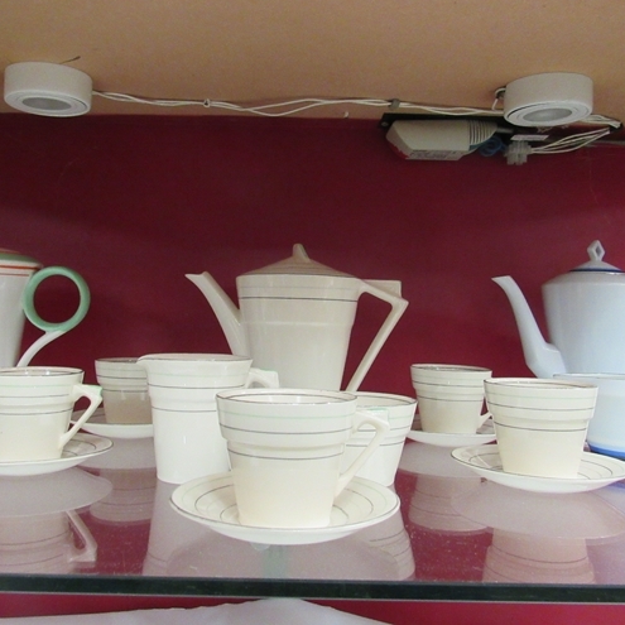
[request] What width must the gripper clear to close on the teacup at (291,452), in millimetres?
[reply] roughly 82 millimetres
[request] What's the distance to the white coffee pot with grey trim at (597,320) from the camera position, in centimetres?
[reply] roughly 73.6 centimetres
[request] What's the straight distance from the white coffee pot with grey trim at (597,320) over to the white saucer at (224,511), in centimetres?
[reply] roughly 39.6 centimetres
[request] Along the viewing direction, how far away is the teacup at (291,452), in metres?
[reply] roughly 0.460 metres
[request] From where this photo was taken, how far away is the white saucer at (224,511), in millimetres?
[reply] roughly 482 millimetres
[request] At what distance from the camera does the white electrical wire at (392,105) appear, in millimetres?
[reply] roughly 769 millimetres
